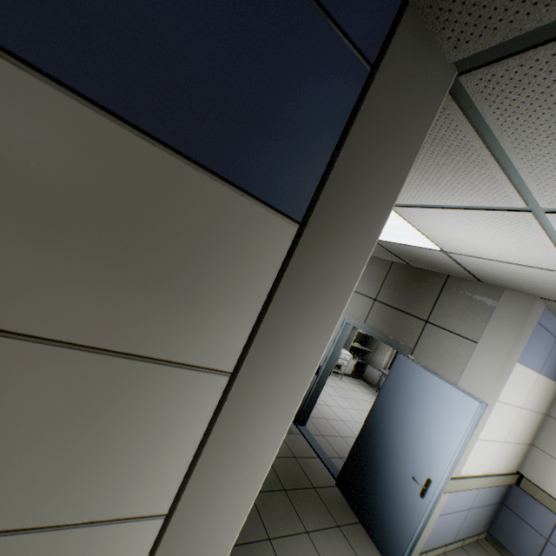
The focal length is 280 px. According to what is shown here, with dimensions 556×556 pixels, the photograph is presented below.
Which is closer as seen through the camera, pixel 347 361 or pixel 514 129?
pixel 514 129

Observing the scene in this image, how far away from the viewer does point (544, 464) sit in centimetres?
401

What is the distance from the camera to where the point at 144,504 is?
0.83 m

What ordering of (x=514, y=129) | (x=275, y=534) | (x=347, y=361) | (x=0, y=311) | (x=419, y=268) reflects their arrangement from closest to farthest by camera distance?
(x=0, y=311), (x=514, y=129), (x=275, y=534), (x=419, y=268), (x=347, y=361)

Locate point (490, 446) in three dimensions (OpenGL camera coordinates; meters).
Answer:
(2.63, -2.09, -3.44)

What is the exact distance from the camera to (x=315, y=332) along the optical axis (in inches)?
36.7

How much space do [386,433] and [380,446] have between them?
18cm

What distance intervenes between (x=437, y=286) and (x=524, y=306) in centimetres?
97

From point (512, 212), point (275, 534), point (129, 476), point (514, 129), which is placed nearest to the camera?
point (129, 476)

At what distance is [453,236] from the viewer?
7.61 ft

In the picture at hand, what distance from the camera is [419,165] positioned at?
5.05 feet

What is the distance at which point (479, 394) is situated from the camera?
2984 mm

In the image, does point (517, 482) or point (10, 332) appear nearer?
point (10, 332)

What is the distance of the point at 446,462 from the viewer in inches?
113

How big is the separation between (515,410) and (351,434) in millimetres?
2924

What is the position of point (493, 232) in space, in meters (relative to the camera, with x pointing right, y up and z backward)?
(1.49, 0.31, -1.92)

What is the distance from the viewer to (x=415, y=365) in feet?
11.6

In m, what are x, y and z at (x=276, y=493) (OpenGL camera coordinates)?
(-0.02, -2.55, -3.29)

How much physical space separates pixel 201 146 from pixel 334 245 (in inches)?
18.4

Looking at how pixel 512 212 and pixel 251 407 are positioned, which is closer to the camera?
pixel 251 407

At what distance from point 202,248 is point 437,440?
352 centimetres

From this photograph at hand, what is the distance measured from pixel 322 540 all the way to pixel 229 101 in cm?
400

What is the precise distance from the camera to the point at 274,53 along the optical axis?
0.68m
